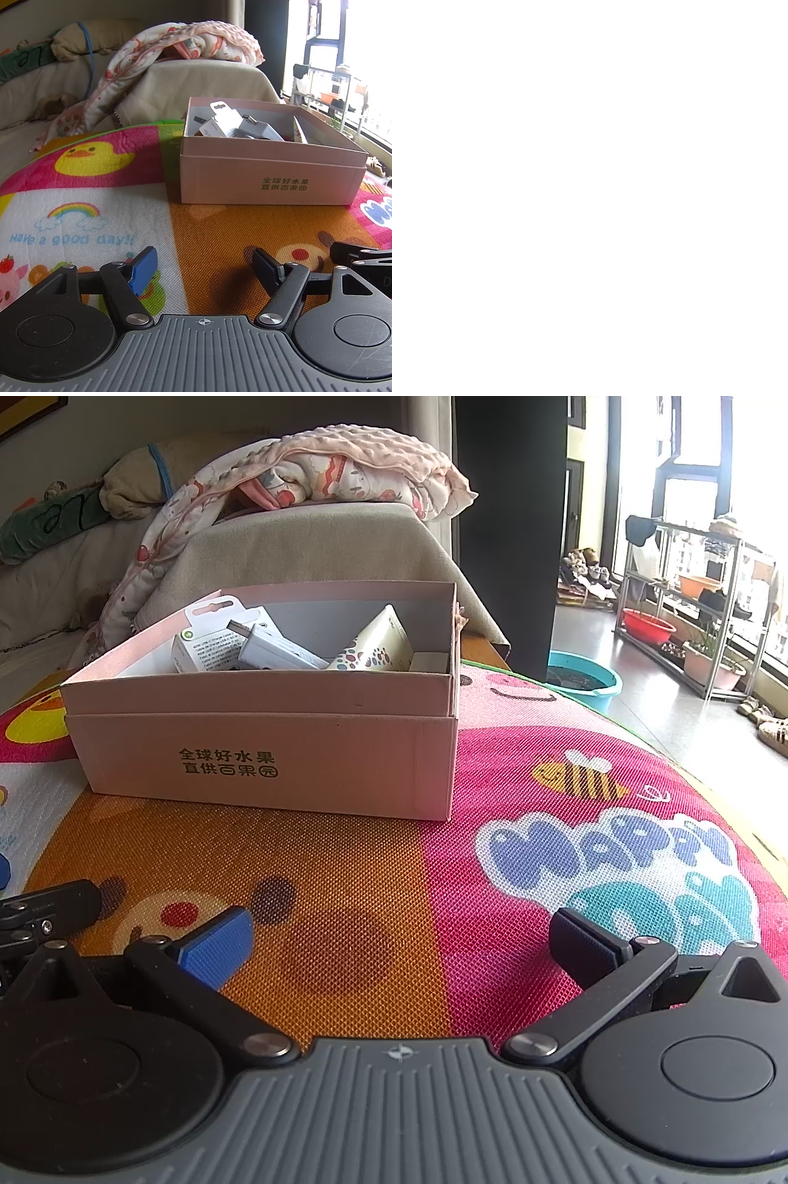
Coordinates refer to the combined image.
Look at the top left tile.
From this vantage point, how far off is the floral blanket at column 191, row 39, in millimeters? around 394 mm
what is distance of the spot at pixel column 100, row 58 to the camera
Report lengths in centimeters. around 81.0 cm
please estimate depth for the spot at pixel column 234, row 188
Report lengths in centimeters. around 20.5 cm
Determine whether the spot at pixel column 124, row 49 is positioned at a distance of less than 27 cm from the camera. no
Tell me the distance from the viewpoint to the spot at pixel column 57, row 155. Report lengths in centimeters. around 30.4 cm
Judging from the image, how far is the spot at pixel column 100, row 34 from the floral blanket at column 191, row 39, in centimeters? around 67.8 cm
